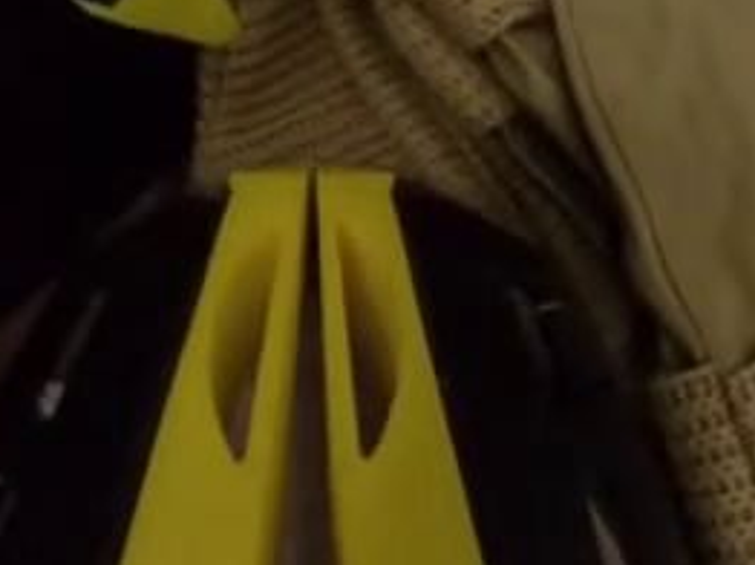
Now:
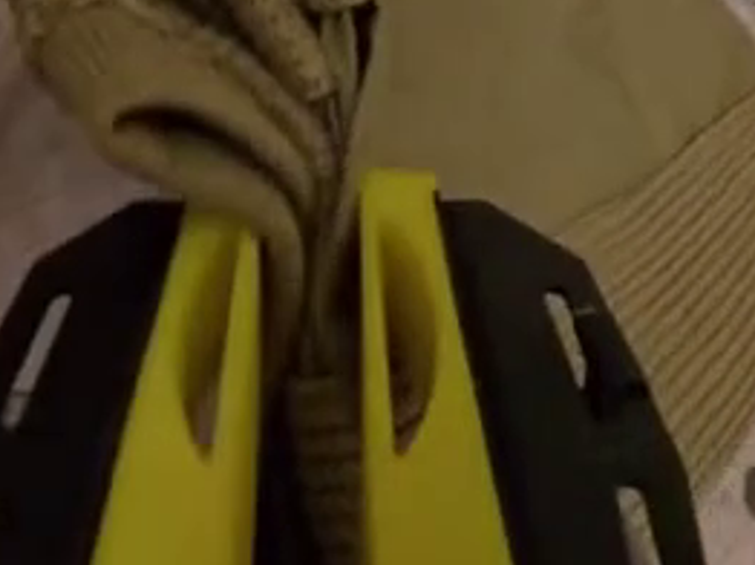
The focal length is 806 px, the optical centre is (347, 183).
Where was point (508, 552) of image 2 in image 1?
on the gripper
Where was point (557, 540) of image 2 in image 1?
on the gripper
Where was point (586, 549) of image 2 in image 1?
on the gripper
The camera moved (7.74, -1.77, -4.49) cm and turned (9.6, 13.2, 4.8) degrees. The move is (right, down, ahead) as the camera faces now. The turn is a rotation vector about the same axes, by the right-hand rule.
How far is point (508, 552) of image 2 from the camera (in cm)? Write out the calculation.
Match in image 1: it moves with the camera, so can't triangulate
Depth by eye ≈ 6.8 cm
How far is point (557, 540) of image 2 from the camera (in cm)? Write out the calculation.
Match in image 1: it moves with the camera, so can't triangulate
Depth by eye ≈ 6.8 cm
